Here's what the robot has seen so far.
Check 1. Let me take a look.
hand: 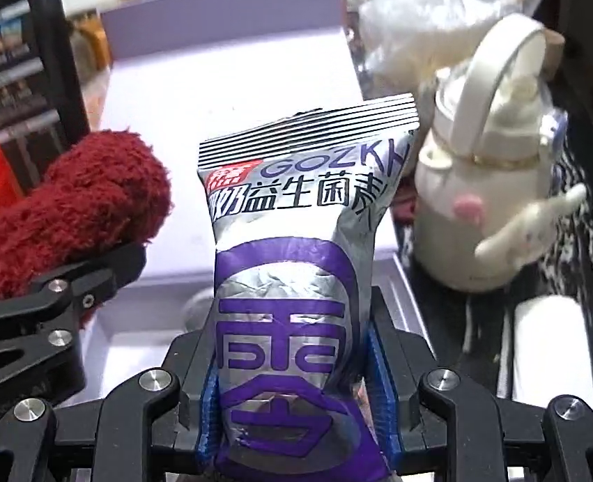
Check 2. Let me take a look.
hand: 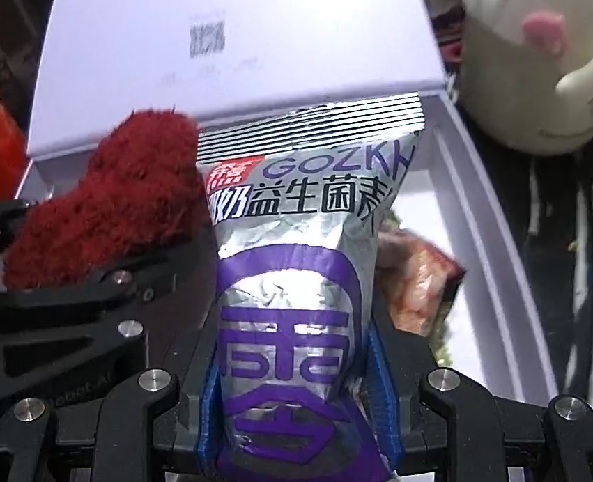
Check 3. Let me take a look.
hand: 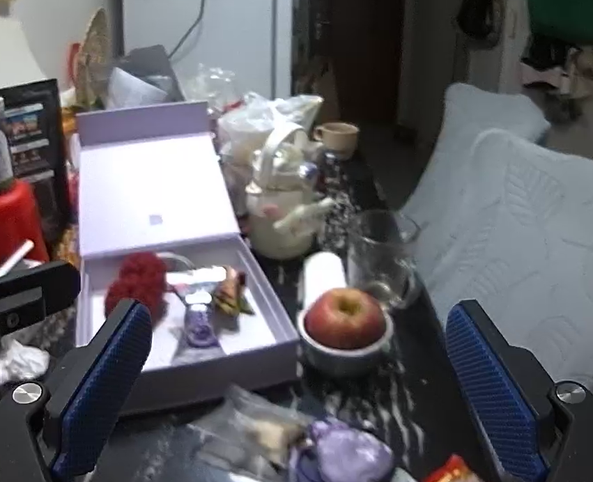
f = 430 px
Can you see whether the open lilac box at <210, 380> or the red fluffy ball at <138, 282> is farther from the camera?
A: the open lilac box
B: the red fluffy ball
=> B
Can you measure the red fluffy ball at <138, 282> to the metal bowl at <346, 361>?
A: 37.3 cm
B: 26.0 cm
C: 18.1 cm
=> B
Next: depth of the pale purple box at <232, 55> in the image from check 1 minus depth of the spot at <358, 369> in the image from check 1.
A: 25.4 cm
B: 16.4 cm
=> A
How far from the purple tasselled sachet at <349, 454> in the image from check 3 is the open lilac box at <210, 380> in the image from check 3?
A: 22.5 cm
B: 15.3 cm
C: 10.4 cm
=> B
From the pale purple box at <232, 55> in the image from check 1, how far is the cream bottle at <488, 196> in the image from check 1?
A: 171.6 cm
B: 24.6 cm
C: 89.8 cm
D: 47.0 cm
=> B
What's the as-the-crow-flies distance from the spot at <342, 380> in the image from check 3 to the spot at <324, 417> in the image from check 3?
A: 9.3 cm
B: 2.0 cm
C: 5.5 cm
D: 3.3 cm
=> C
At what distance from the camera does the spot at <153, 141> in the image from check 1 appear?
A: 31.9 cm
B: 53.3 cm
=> A
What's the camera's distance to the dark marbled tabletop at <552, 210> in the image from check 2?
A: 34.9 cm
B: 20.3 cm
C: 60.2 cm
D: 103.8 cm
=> B
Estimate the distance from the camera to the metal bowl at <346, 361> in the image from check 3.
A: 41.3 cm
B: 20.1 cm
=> A
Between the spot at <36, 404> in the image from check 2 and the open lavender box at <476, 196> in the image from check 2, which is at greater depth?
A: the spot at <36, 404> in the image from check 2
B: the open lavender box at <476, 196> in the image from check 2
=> B
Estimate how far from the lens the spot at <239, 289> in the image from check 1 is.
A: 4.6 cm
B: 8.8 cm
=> B
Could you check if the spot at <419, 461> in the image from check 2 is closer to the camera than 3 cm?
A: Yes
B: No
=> B
